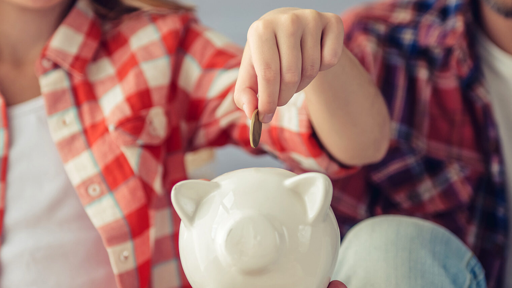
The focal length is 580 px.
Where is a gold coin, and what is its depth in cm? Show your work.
Position in the image: (255, 130)
Edges: (254, 147), (256, 109)
Apparent size = sqrt((256 - 254)**2 + (147 - 109)**2) = 38 px
Physical size ~ 2.5 cm
Depth = focal length * physical size / apparent size = 580 * 2.5 / 38 = 38.2 cm
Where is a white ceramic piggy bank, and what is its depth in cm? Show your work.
Position in the image: (257, 229)
Edges: (180, 226), (338, 232)
Apparent size = sqrt((338 - 180)**2 + (232 - 226)**2) = 158 px
Physical size ~ 9.7 cm
Depth = focal length * physical size / apparent size = 580 * 9.7 / 158 = 35.6 cm
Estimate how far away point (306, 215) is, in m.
0.36
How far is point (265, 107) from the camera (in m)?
0.38
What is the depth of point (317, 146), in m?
0.52
